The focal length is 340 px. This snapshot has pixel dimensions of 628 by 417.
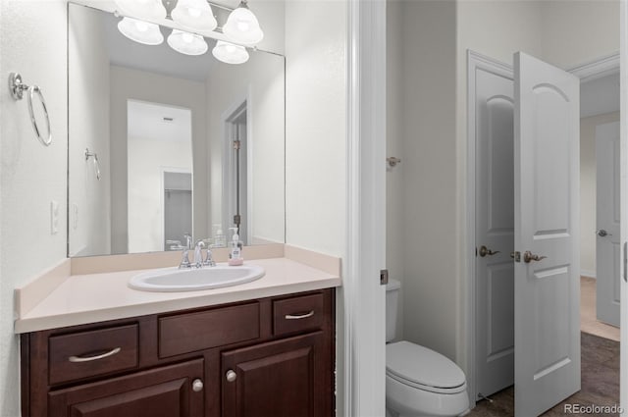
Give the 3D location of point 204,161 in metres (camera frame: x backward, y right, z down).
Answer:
(-1.75, -0.57, -0.25)

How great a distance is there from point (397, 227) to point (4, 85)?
76.7 inches

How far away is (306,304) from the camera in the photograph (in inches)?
49.6

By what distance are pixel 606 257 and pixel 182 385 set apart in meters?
4.21

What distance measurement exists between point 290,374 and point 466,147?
5.07 feet

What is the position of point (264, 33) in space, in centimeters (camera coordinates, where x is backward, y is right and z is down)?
(-180, -27, -94)

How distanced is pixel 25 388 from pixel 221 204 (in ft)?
3.45

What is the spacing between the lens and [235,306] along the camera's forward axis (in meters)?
1.12

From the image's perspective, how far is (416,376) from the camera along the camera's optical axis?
59.6 inches

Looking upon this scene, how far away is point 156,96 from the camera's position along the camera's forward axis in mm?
1625

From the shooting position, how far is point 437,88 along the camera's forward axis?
2.01 metres

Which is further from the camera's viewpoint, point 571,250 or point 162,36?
point 571,250

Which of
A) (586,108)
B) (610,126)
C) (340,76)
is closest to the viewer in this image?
(340,76)

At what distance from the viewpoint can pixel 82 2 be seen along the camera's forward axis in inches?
55.7

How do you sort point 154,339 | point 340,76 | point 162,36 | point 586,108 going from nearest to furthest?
point 154,339
point 340,76
point 162,36
point 586,108

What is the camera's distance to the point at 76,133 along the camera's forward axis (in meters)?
1.36

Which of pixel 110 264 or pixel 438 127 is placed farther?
pixel 438 127

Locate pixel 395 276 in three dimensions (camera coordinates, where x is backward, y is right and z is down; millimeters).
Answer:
(-2188, 534, 441)

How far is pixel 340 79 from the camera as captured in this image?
133 centimetres

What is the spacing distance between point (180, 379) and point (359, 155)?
95cm

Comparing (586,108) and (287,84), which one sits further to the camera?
(586,108)

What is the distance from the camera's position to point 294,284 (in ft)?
4.02

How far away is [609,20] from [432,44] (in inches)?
40.8
